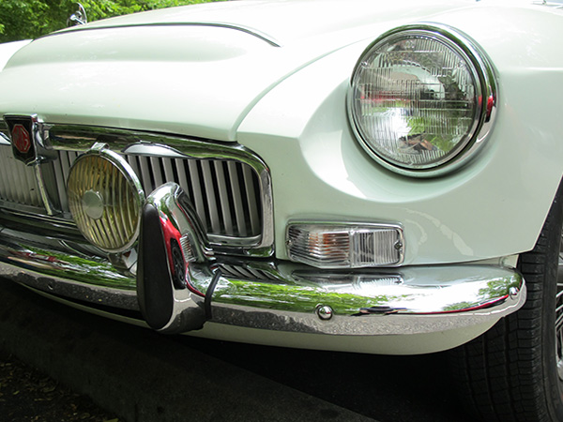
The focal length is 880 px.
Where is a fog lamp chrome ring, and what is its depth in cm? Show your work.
Pixel: (105, 199)
Edges: (94, 145), (119, 251)
Span in the image = √((119 - 94)² + (251 - 145)²) = 109 px
Real span ≈ 15.1 cm
Distance = focal length · real span / span in the image = 880 · 15.1 / 109 = 121.9 cm
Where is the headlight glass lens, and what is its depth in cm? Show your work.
Pixel: (418, 97)
Edges: (393, 165), (440, 34)
Span in the image = √((440 - 393)² + (165 - 34)²) = 139 px
Real span ≈ 17.9 cm
Distance = focal length · real span / span in the image = 880 · 17.9 / 139 = 113.3 cm
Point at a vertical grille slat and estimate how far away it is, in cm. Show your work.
Pixel: (237, 199)
Edges: (231, 161), (243, 236)
Span in the image = √((243 - 231)² + (236 - 161)²) = 76 px
Real span ≈ 10.5 cm
Distance = focal length · real span / span in the image = 880 · 10.5 / 76 = 121.6 cm
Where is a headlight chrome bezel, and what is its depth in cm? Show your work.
Pixel: (481, 97)
Edges: (421, 175), (451, 27)
Span in the image = √((451 - 421)² + (175 - 27)²) = 151 px
Real span ≈ 18.9 cm
Distance = focal length · real span / span in the image = 880 · 18.9 / 151 = 110.1 cm
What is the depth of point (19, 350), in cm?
164.4
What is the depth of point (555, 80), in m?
1.10
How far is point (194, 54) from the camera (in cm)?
130.3
